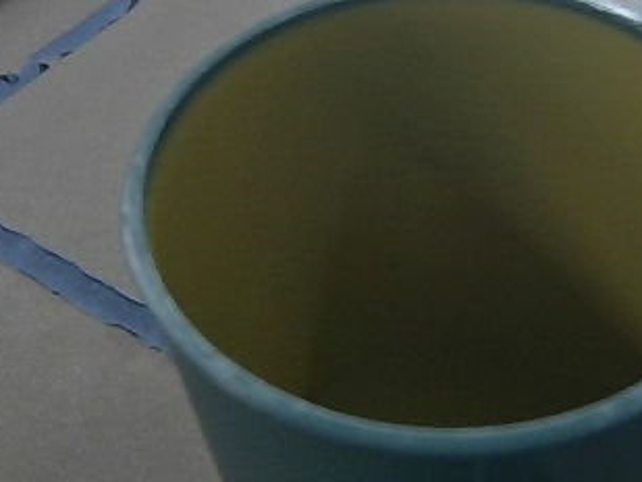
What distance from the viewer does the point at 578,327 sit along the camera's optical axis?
0.594ft

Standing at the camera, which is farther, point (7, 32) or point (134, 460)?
point (7, 32)

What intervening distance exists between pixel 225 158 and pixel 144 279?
37 mm

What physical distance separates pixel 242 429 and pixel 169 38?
21.9 centimetres

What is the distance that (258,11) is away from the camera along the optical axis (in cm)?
31.6

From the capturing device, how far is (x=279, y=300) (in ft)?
0.571

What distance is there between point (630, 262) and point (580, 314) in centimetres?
2.1

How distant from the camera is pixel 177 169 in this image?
13.8 centimetres

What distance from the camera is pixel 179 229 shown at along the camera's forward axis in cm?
13.9

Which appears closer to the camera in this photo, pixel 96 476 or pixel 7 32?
pixel 96 476

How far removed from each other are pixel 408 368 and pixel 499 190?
0.050 meters

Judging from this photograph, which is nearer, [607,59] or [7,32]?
[607,59]

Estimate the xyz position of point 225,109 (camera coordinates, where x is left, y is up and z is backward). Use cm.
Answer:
(1.4, 2.0, -14.4)

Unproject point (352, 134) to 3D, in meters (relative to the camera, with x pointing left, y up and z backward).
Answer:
(-0.005, 0.018, -0.162)

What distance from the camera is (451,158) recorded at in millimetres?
168

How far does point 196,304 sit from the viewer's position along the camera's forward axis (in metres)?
0.145

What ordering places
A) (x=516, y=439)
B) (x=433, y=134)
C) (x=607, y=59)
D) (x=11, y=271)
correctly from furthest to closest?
(x=11, y=271), (x=433, y=134), (x=607, y=59), (x=516, y=439)

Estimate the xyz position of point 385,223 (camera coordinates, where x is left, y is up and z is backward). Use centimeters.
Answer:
(-1.2, 0.3, -17.7)

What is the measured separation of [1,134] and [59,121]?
0.64 inches

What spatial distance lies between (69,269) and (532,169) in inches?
5.12

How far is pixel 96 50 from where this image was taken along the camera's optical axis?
12.12 inches

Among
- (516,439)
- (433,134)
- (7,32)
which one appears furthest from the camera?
(7,32)

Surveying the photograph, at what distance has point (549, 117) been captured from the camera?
0.156m
